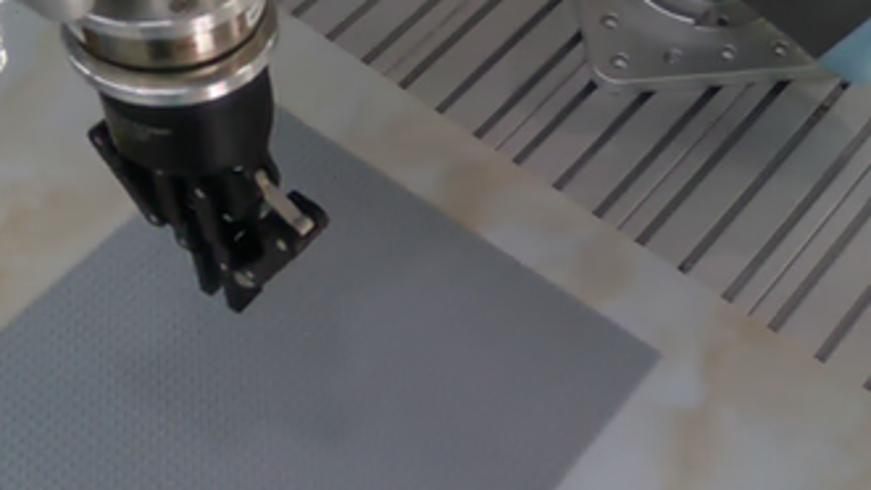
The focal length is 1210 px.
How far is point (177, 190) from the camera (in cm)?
58.3
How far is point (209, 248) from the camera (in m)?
0.631
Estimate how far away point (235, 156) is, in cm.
53.2
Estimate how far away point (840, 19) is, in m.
0.871
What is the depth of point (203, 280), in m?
0.641
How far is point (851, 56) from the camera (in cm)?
87.8
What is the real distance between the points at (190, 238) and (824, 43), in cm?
51.9
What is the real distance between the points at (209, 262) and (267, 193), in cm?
9.7
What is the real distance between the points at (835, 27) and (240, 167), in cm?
52.2
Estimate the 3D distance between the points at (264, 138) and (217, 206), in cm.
4.6
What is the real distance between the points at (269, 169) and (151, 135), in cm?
6.1
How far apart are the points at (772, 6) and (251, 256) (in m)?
0.511
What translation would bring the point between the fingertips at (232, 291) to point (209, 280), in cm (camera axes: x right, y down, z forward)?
-1.1, -0.5, -0.9
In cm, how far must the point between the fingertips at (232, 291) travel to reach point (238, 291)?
2.4
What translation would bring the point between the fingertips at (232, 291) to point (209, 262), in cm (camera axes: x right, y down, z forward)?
-0.9, -1.4, -1.7
